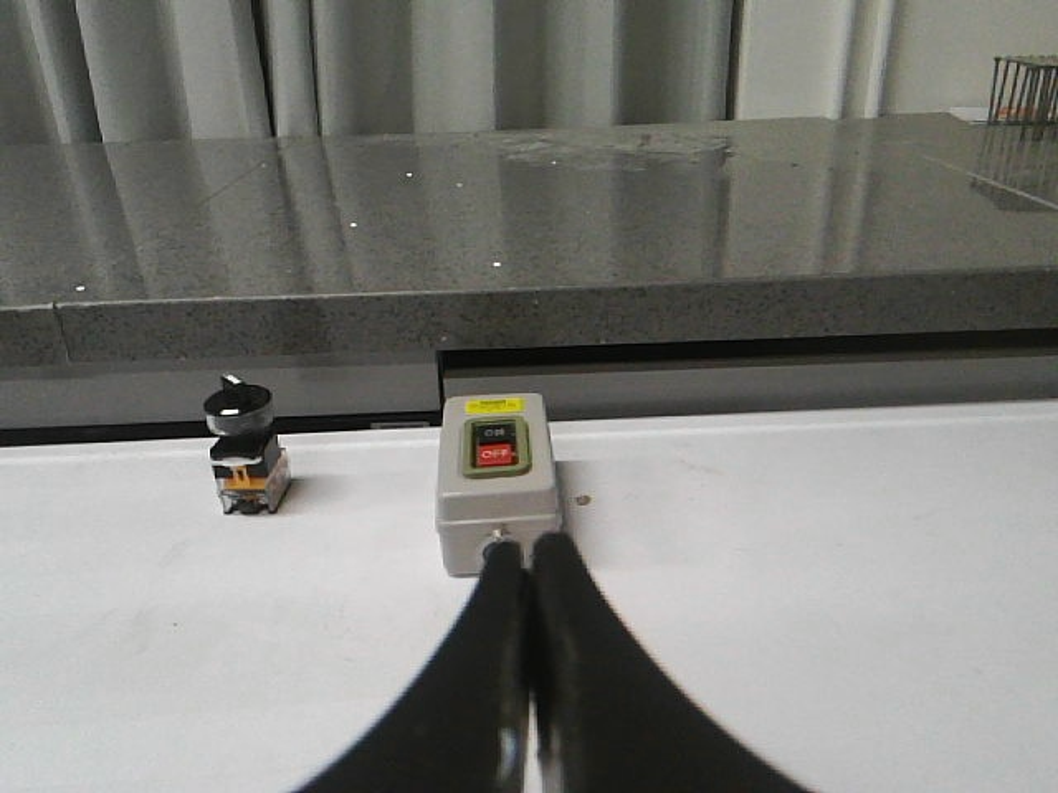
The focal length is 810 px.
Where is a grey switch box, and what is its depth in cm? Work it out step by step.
Pixel: (498, 486)
Edge pixels: (437, 489), (555, 474)
Apparent span = sqrt((555 - 437)^2 + (489 - 474)^2) = 119 px
True span: about 5.6 cm
Depth = focal length * true span / apparent span = 810 * 5.6 / 119 = 38.1 cm
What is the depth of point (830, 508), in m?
0.442
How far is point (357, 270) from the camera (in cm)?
53.7
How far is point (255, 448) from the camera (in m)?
0.434
